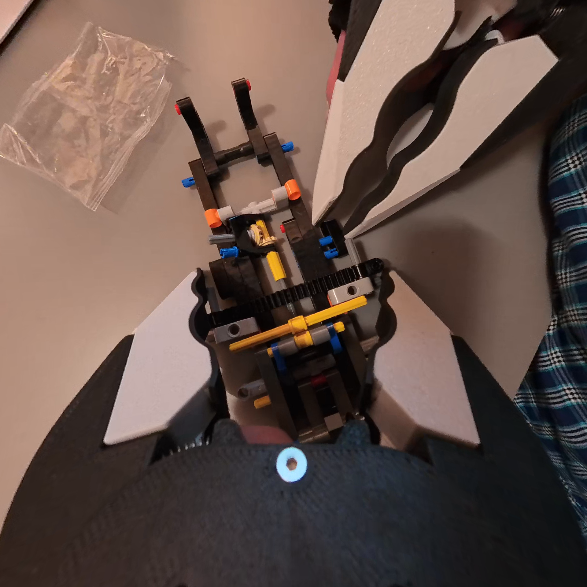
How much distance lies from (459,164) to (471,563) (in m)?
0.13

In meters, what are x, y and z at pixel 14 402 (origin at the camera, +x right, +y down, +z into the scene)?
(-0.159, 0.062, 0.140)

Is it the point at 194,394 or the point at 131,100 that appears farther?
the point at 131,100

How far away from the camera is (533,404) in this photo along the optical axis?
168 millimetres

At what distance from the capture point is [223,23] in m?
0.17

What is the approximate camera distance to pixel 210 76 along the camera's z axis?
167mm

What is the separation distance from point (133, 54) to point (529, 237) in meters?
0.29

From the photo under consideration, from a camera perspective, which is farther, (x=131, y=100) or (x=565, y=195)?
(x=131, y=100)

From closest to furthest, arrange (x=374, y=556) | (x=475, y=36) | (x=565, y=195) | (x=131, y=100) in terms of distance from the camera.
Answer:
1. (x=374, y=556)
2. (x=475, y=36)
3. (x=565, y=195)
4. (x=131, y=100)

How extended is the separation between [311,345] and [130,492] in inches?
3.92

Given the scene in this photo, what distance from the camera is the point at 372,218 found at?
0.427ft

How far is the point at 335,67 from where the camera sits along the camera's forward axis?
0.13m

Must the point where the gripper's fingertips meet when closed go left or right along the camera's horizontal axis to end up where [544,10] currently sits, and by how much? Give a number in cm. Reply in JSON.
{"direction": "right", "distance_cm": 8.4}

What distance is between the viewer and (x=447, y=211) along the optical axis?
0.15m

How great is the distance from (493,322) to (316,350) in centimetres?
10.8

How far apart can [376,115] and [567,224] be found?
121 millimetres

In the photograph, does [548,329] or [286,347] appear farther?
[548,329]

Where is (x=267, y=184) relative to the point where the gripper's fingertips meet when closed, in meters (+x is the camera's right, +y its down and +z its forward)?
(-0.016, -0.054, 0.006)

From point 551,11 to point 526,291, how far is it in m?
0.13

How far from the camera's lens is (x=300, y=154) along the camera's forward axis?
16.0 cm

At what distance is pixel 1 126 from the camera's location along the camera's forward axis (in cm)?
16.3

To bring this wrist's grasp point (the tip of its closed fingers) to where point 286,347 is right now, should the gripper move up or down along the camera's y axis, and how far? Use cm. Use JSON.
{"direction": "down", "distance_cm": 4.3}

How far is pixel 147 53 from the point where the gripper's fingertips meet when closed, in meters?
0.18

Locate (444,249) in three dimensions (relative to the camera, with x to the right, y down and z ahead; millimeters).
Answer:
(93, -27, 152)

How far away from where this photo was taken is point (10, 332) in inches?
5.73

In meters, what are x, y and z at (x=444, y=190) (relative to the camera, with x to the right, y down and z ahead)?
(0.096, -0.065, 0.157)

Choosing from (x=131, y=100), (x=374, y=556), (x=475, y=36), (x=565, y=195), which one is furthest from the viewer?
(x=131, y=100)
